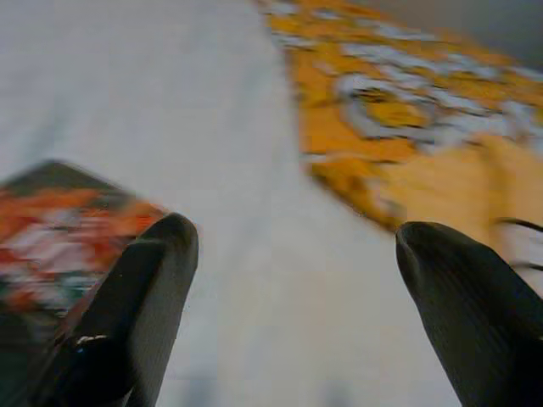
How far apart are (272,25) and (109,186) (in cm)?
69.8

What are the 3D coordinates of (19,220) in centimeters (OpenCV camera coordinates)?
(-18.8, 1.4, 25.3)

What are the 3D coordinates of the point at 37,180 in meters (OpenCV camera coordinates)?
(-0.202, -0.019, 0.292)

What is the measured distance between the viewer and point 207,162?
359 mm

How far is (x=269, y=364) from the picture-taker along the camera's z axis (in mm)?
206

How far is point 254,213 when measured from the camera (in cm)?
30.7

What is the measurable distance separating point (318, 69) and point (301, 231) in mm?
446

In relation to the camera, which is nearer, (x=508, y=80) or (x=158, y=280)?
(x=158, y=280)

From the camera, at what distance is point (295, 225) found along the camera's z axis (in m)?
0.304

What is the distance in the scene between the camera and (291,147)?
41.3cm

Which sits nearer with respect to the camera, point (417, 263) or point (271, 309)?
point (417, 263)

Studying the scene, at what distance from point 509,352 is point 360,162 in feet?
1.134

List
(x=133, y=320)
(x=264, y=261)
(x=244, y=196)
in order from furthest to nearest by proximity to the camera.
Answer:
(x=244, y=196), (x=264, y=261), (x=133, y=320)

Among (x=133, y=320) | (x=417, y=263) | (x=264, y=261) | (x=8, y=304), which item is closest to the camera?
(x=133, y=320)

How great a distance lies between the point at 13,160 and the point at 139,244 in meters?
0.314

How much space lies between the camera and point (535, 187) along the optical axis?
0.352 m

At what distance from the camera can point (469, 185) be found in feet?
1.221

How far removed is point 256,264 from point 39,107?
1.075 ft

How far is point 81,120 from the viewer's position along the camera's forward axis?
1.257 feet

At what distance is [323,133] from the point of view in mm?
448

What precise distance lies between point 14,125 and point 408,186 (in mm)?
418

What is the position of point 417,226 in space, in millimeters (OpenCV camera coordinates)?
(41, 7, 96)

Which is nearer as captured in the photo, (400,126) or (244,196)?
(244,196)
